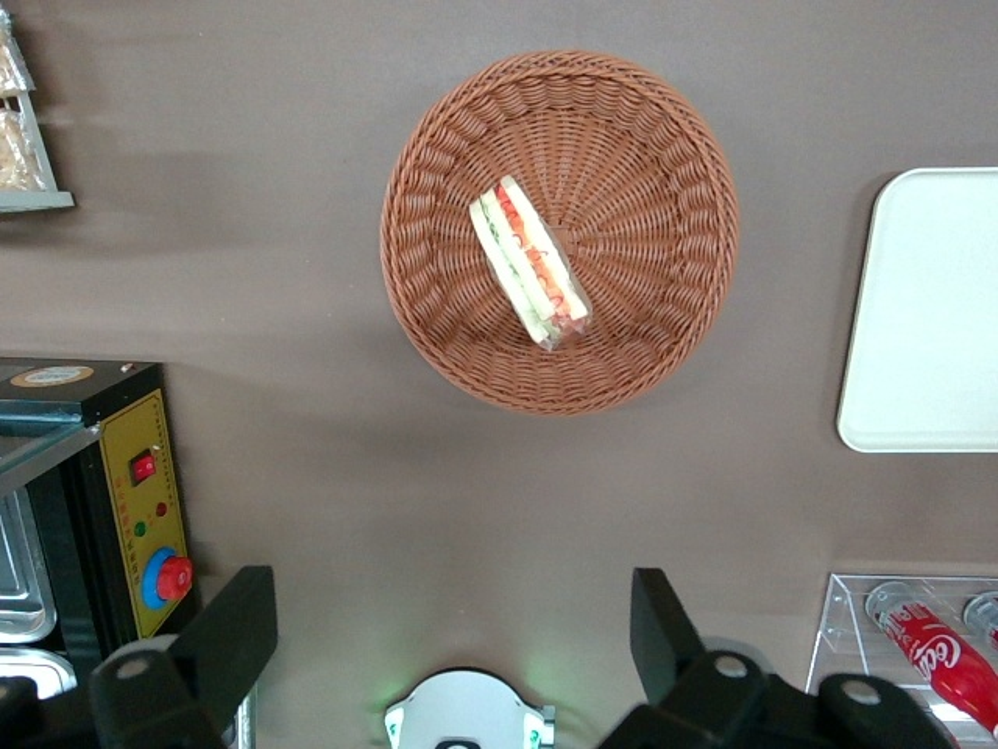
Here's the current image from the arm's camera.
1. Based on this photo, what's the distance between the basket at column 654, row 336 and the sandwich at column 532, row 259? (in inches) Leave out the unit.
5.9
2. What's the basket's width? (in inches) Leave out the unit.
11.4
3. Which is at a greater distance from the camera, the basket or the sandwich?
basket
